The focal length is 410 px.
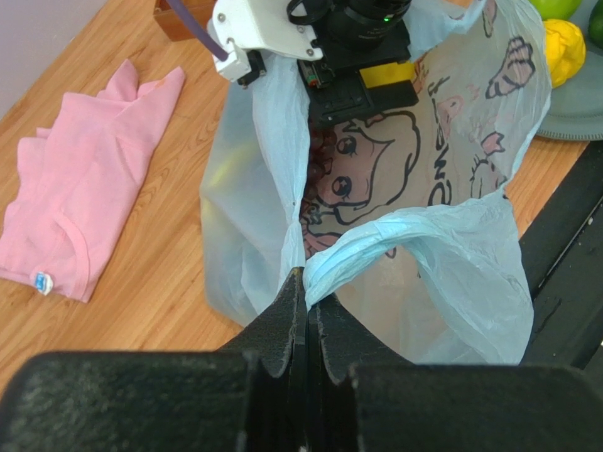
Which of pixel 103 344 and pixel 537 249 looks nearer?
pixel 537 249

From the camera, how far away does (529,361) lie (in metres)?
0.346

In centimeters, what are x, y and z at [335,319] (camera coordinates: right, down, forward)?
(0.8, 2.3, 10.0)

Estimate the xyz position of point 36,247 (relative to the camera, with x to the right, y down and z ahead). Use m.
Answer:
(-0.337, 0.027, 0.521)

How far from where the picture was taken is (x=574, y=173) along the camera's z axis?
1.279 feet

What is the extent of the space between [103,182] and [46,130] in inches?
5.46

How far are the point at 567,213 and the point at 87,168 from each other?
21.87 inches

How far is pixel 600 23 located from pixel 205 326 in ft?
1.622

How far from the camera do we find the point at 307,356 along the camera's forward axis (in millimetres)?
85

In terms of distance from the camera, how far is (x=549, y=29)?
366 mm

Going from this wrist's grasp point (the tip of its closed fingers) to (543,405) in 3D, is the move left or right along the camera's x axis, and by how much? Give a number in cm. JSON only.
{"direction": "right", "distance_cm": 1.7}

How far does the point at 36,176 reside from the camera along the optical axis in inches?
21.89

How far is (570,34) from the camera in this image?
0.362 meters

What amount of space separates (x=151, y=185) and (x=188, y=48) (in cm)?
21.1

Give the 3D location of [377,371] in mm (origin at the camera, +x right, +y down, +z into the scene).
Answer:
(7, 13, 35)

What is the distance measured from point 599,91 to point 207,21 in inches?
19.00

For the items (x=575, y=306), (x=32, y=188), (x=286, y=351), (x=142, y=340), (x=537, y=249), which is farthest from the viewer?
(x=32, y=188)

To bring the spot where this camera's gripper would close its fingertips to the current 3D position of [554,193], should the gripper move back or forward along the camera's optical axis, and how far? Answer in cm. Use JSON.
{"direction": "forward", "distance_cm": 24.0}

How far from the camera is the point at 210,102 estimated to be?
1.769 feet

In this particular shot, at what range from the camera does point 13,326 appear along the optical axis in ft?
1.684

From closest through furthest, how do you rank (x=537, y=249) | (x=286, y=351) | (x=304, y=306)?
(x=286, y=351) → (x=304, y=306) → (x=537, y=249)

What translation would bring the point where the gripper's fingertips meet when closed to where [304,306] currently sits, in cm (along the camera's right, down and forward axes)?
(-0.2, 0.1, -3.9)

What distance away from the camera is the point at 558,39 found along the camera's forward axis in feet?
1.188

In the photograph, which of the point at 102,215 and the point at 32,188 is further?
the point at 32,188

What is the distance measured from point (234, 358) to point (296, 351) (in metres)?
0.048

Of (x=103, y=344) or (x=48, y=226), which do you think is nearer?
(x=103, y=344)

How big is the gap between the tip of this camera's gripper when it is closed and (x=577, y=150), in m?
0.377
